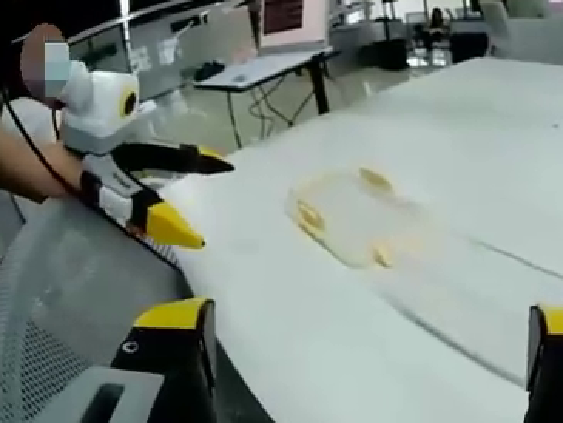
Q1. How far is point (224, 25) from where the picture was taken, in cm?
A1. Roughly 512.6 cm.

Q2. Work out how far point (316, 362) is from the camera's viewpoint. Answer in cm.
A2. Roughly 23.8 cm.

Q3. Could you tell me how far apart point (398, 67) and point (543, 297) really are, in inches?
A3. Roughly 199.4 in.

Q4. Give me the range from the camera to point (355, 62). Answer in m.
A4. Roughly 4.801 m.

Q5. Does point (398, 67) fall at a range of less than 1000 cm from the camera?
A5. Yes.

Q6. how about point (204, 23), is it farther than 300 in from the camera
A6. No.

